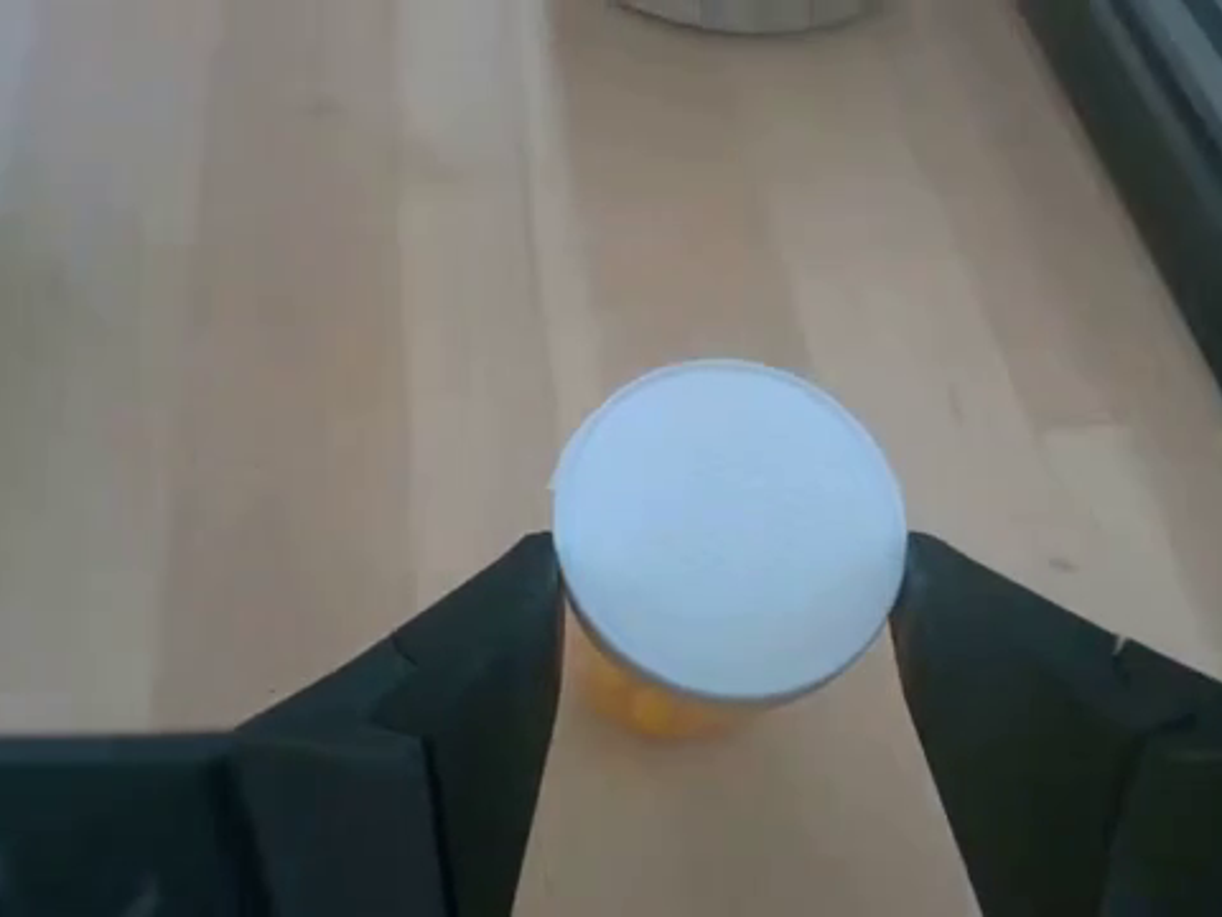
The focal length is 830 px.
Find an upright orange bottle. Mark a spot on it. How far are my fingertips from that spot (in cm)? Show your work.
Where the fingertips would meet: at (718, 597), depth ≈ 10.9 cm
Upright orange bottle: at (721, 531), depth ≈ 10.4 cm
Forward = object depth − fingertip depth = 10.4 − 10.9 = -0.5 cm
Right of the fingertips ≈ 0.0 cm
Down from the fingertips ≈ -0.9 cm
Total distance = √(forward² + right² + down²) = √((-0.5)² + 0.0² + (-0.9)²) = 1.0 cm
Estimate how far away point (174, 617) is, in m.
0.160
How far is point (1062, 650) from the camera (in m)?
0.074
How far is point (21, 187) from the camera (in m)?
0.202
